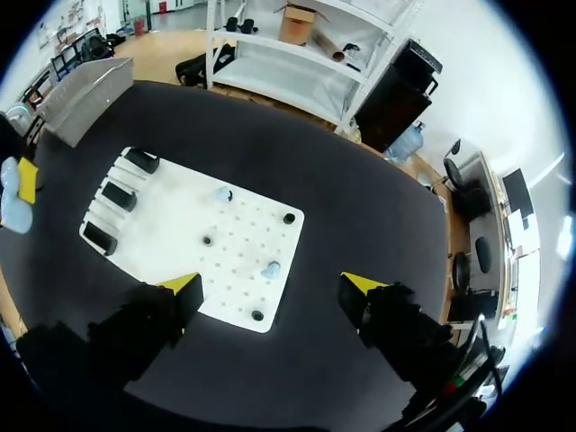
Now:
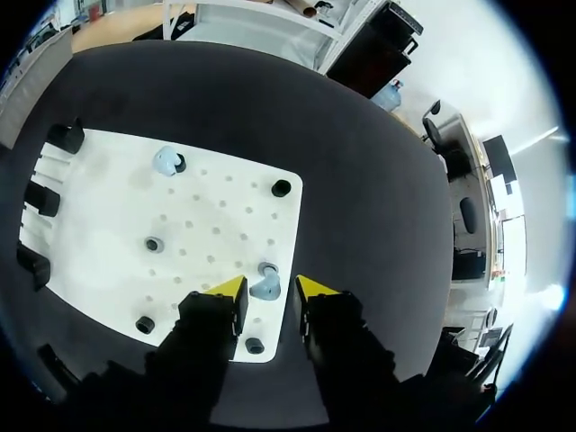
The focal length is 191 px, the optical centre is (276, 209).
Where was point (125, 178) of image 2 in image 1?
[191, 199]
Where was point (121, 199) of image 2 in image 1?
[187, 211]
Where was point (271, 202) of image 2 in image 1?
[282, 226]
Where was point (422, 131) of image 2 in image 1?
[443, 172]
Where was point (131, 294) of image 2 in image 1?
[183, 270]
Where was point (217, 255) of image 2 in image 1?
[245, 253]
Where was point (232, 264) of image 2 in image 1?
[254, 260]
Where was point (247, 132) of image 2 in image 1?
[272, 180]
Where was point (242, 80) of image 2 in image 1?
[272, 140]
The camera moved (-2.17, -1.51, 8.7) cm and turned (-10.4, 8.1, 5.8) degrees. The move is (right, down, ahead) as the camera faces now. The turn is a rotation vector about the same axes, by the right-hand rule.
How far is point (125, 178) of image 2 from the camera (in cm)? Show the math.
In image 1: (191, 199)
Lens distortion: too large to triangulate
Estimated depth ≈ 11.2 cm
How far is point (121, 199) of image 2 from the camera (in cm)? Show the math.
In image 1: (187, 211)
Lens distortion: too large to triangulate
Estimated depth ≈ 10.8 cm
